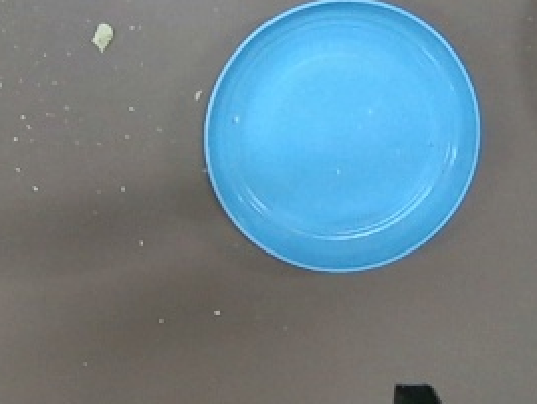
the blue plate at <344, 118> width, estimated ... 8 inches
